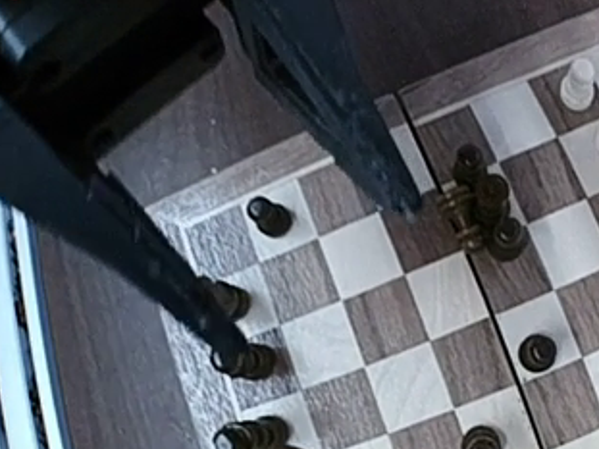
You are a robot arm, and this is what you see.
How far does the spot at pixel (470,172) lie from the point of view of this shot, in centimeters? About 26.3 cm.
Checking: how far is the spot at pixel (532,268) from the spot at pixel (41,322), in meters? It's about 0.265 m.
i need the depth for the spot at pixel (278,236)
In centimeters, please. Its depth is about 29.7 cm.
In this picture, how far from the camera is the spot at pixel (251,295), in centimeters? Maybe 29.6 cm.
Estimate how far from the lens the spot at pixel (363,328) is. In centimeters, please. Close to 27.9 cm.
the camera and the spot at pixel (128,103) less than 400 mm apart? Yes.
